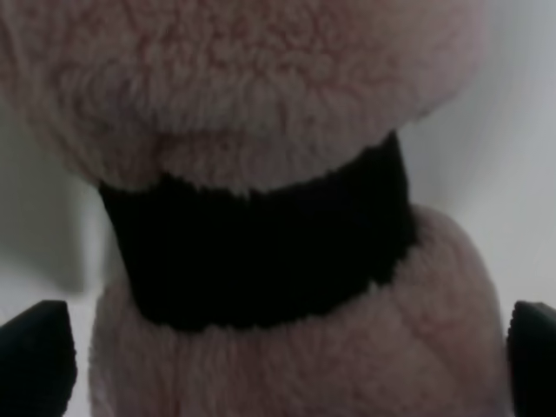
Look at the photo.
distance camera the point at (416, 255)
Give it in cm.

9.1 cm

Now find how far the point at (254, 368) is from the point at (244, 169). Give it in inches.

1.3 in

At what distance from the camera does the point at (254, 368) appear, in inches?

3.2 in

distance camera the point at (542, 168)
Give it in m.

0.143 m

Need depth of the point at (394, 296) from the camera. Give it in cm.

8.6 cm

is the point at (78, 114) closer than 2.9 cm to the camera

No

